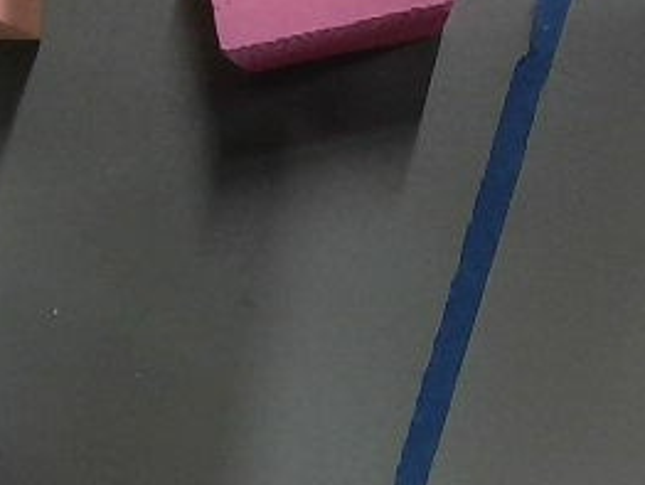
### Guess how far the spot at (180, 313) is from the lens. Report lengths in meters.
I'd estimate 0.345 m.

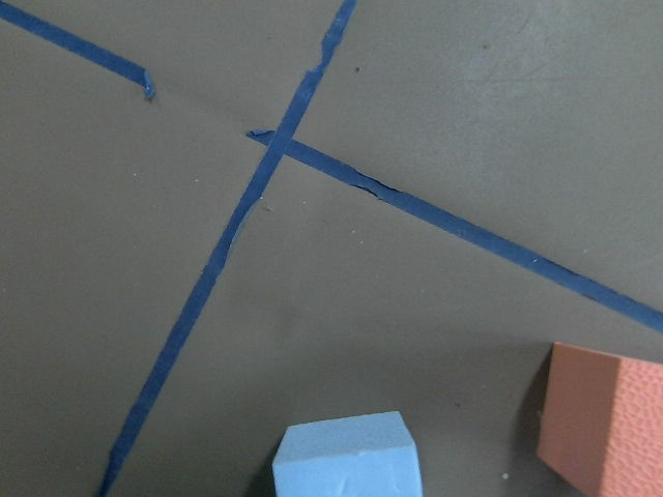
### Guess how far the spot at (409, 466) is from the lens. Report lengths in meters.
I'd estimate 0.193 m.

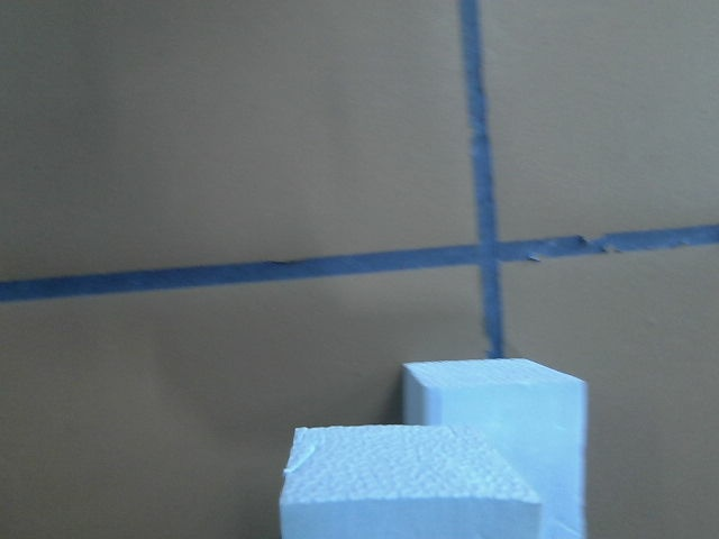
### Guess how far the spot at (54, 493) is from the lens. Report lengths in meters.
I'd estimate 0.231 m.

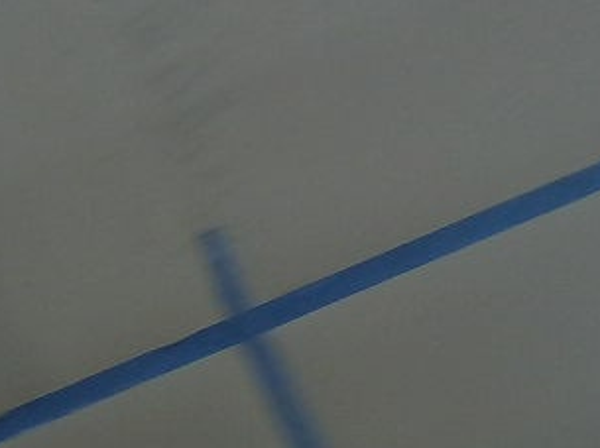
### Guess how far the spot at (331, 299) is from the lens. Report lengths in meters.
I'd estimate 0.322 m.

